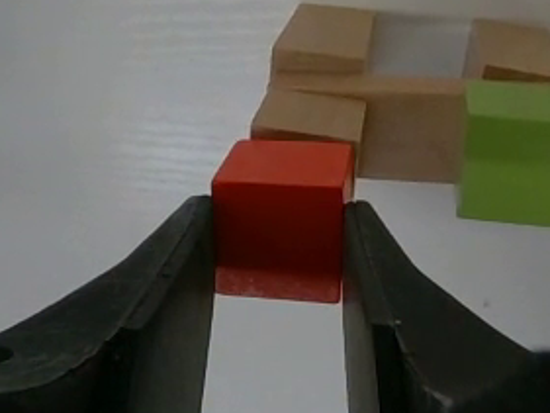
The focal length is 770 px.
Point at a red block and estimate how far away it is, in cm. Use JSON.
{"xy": [280, 192], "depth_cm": 14.3}
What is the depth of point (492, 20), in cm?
24.0
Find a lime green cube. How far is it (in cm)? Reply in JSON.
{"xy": [523, 126], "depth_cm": 16.0}
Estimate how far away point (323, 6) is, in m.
0.24
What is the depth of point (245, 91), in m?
0.26
